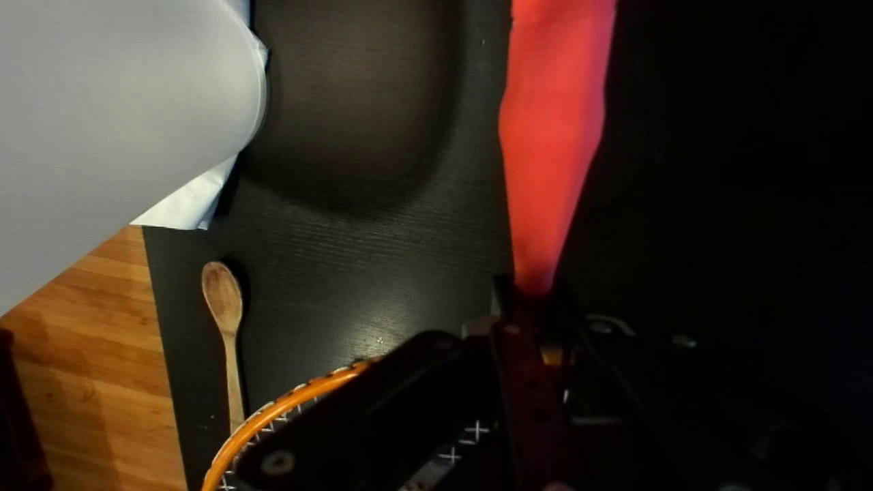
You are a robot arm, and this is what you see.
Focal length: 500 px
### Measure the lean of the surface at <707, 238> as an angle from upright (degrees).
90

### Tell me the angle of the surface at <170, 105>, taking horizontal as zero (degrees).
80

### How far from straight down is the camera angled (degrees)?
26

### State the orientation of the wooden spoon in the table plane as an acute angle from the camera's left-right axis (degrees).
90

